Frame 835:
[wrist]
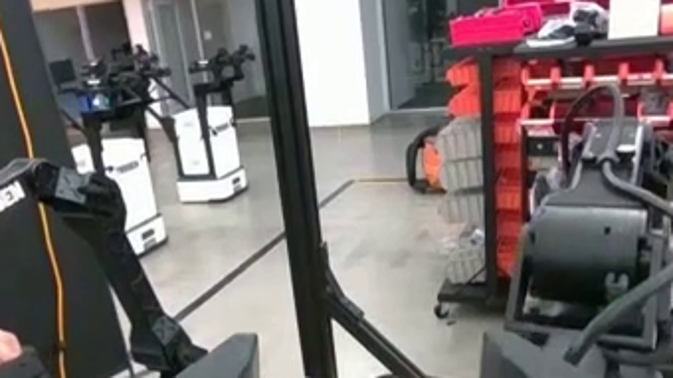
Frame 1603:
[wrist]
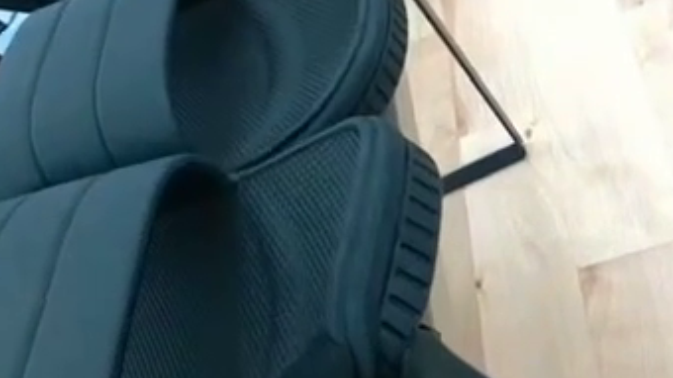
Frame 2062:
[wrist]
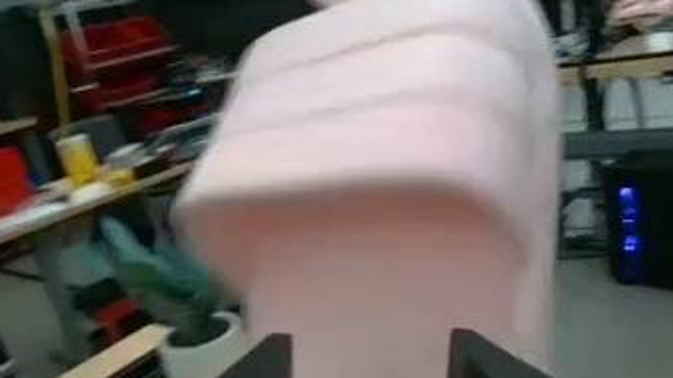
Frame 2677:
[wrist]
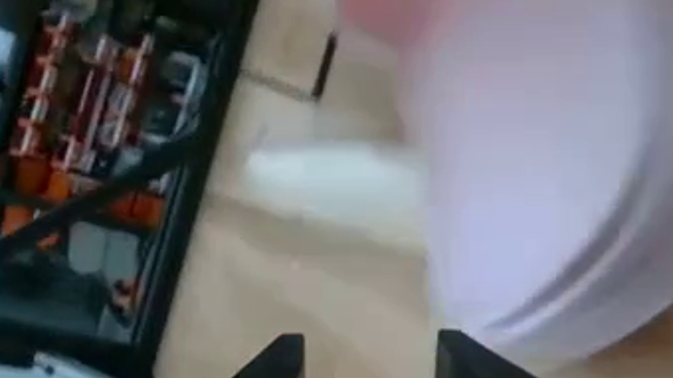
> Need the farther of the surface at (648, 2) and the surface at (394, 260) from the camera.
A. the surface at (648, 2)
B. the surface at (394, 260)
B
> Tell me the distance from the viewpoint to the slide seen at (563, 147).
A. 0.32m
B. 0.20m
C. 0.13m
C
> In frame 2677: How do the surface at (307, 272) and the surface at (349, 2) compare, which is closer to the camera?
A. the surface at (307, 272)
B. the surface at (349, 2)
B
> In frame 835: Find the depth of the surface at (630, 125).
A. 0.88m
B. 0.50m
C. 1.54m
B
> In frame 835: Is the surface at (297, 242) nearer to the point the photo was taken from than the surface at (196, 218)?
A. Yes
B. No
A
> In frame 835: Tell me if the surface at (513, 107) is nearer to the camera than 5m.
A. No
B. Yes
B
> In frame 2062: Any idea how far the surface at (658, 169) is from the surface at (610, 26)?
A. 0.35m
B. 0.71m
B
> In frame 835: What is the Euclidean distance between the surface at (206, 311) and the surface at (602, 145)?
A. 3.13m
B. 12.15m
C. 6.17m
A
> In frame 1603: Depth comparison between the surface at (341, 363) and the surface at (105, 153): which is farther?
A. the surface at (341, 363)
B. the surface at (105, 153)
B
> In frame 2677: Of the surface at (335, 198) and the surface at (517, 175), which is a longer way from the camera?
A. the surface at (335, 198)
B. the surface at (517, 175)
A
